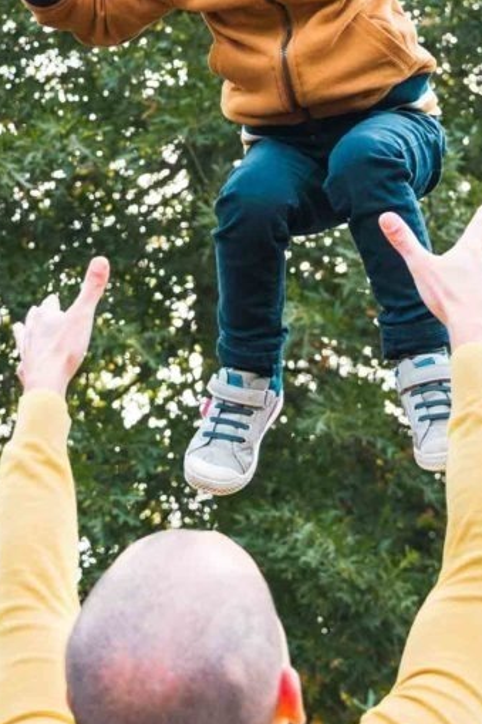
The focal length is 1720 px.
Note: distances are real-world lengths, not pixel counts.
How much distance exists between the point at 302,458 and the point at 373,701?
1.32 metres

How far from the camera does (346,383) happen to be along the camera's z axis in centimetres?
683

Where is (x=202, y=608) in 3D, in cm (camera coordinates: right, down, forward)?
(-4, 23, 164)

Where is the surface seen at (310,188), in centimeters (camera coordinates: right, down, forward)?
(12, -30, 301)

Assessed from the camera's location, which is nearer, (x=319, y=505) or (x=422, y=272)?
(x=422, y=272)

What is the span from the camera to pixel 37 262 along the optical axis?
7208 millimetres

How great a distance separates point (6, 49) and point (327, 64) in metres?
4.88

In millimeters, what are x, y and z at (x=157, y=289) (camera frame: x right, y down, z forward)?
(-365, -315, 7495)

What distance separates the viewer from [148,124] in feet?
22.6

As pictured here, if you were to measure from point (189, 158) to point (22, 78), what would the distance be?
89 cm

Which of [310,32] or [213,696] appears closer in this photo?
[213,696]

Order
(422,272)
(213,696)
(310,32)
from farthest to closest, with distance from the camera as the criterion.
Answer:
1. (310,32)
2. (422,272)
3. (213,696)

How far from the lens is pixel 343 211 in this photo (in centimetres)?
291

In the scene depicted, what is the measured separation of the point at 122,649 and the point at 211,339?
573 centimetres

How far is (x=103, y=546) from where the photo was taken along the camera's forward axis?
21.0 feet

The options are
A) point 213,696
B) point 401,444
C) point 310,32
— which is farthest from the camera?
point 401,444

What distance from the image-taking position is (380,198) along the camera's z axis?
2838mm

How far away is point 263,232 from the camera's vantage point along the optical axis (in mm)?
2971

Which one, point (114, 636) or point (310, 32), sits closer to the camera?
point (114, 636)

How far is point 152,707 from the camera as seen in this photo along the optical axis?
5.27ft

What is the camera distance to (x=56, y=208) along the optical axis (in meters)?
7.22

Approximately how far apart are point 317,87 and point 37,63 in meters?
4.88

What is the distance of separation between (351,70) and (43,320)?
0.87 m
